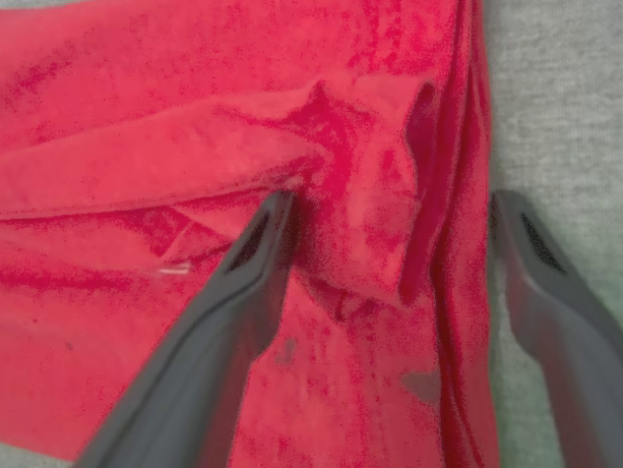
(1) Quick one: how much further out is the spot at pixel <24, 290> than the spot at pixel <275, 451> in millimetres?
Solution: 44
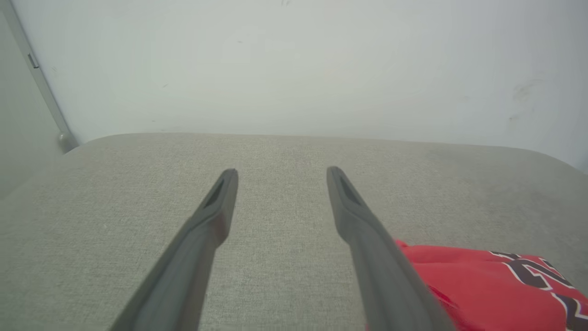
(2) Quick one: how much further out is the spot at pixel <463, 137> than the spot at pixel <100, 249> in millimetres?
Solution: 492
